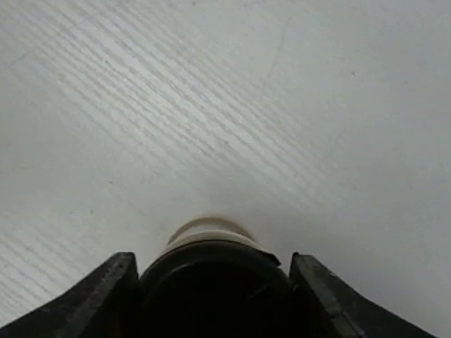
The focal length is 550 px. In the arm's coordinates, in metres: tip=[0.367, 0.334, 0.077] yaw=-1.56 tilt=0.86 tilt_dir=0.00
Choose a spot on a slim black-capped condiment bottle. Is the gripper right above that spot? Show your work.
Slim black-capped condiment bottle: pixel (216, 335)
Spot straight below the gripper: (211, 264)
Error right in the picture ≈ 0.001 m
Error up in the picture ≈ -0.011 m
Picture right, in the arm's axes = (cos(yaw), sin(yaw)) = (cos(-1.56), sin(-1.56)) = (0.011, -1.000)
Picture up, in the arm's axes = (-sin(yaw), cos(yaw)) = (1.000, 0.011)
Move = error right · picture right + error up · picture up = 0.001 · (0.011, -1.000) + (-0.011) · (1.000, 0.011) = (-0.011, -0.001) m
Target = tip + move = (0.367, 0.334) + (-0.011, -0.001) = (0.356, 0.333) m
Length of the move = √((-0.011)² + (-0.001)²) = 0.011 m
Lined up (within 0.02 m)? 0.011 < 0.02, so yes
